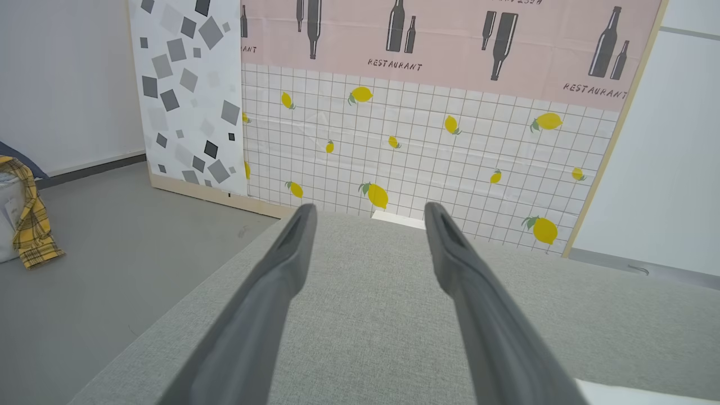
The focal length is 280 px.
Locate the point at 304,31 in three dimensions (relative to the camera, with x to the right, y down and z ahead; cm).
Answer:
(-17.9, -54.1, 93.2)

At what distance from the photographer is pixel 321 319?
1.016 feet

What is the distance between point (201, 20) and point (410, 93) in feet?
2.707

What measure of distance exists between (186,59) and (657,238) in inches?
77.03

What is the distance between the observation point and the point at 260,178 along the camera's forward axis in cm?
118.0

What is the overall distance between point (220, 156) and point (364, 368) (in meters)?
1.158

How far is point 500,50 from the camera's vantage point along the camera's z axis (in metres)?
0.808

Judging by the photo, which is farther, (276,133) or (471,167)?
(276,133)

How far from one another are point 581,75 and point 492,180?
0.387m

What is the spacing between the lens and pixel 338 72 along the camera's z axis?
949 mm

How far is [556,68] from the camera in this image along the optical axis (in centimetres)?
78.6

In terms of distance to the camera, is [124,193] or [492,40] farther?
[124,193]

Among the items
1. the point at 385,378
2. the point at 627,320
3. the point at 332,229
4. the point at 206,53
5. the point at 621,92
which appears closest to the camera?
the point at 385,378

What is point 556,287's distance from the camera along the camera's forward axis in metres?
0.383

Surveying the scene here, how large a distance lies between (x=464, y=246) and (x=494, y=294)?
0.075 ft

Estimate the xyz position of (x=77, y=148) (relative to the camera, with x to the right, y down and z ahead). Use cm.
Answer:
(-145.1, -22.0, 138.0)

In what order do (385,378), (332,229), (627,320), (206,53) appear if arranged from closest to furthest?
(385,378)
(627,320)
(332,229)
(206,53)

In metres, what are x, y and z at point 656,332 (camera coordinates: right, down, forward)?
(0.363, 0.173, 0.310)

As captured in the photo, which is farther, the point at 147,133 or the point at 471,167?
the point at 147,133

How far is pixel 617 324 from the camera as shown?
1.055 feet

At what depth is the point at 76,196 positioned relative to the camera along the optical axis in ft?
4.179

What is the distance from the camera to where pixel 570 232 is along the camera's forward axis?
36.00 inches

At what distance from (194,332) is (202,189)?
3.834 feet
